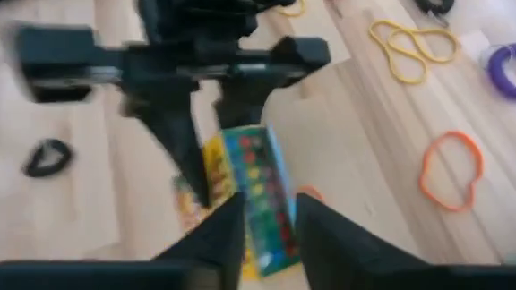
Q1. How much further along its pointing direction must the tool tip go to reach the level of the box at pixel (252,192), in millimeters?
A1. About 26 mm along the axis.

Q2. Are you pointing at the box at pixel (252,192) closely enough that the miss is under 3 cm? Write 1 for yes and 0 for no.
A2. 1

